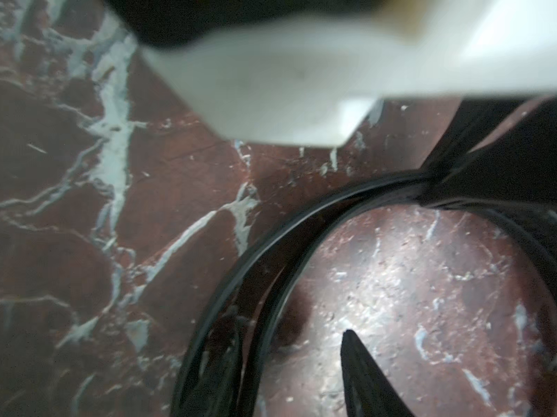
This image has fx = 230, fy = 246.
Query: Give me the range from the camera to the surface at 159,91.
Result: 123 mm.
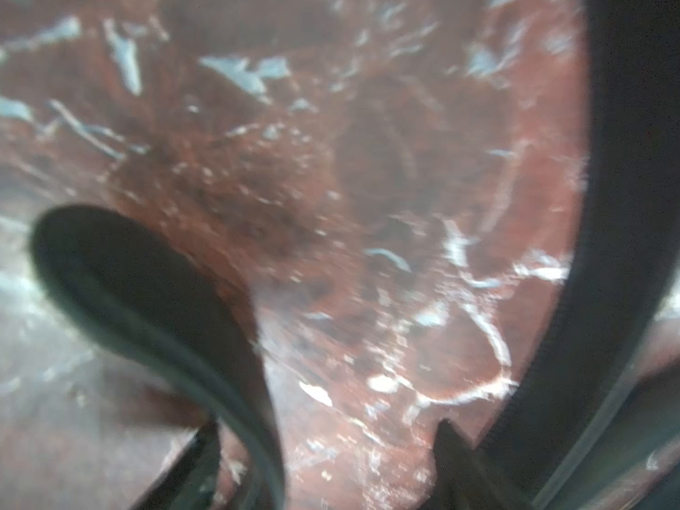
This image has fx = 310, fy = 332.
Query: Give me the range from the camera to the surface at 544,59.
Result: 91 mm.
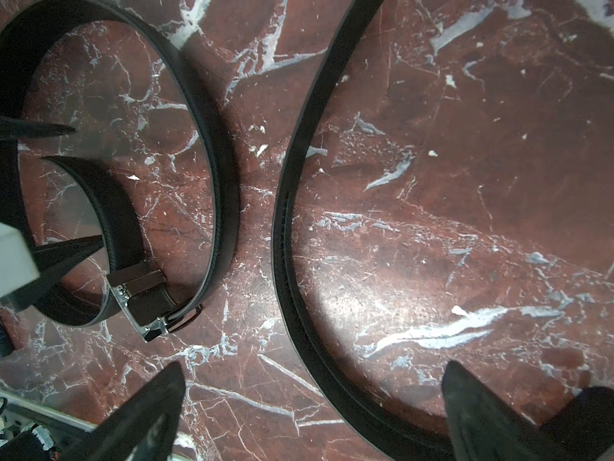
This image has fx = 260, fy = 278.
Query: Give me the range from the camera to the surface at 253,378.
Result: 249 mm.
